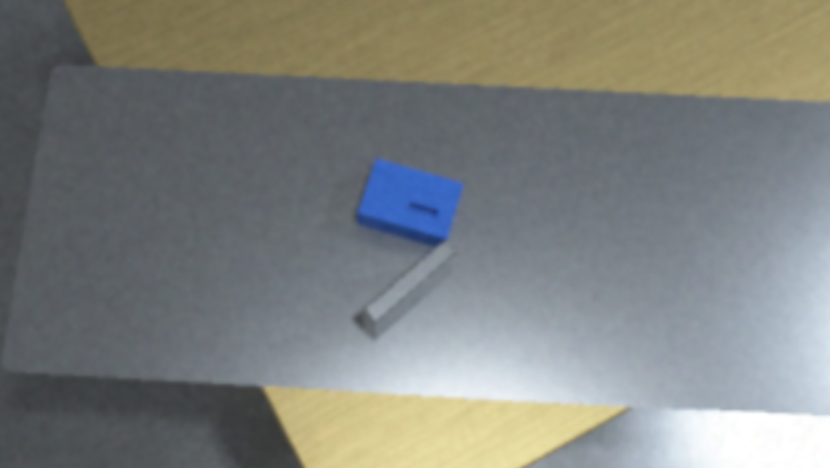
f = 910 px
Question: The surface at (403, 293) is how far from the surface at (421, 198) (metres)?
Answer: 0.083

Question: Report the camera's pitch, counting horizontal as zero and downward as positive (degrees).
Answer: 70

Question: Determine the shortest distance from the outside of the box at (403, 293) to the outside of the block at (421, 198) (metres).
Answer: 0.011

